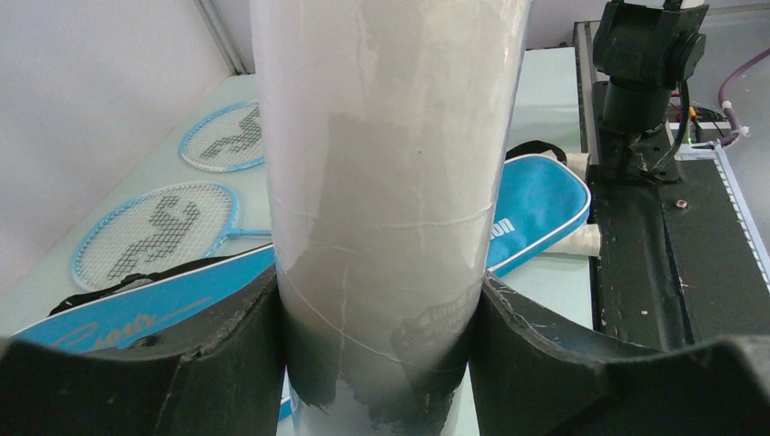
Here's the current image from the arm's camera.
Query: Tell me the distance from the viewpoint to the tube near (389,74). Measure in cm. Roughly is fine. Leave out the unit.
Result: 7
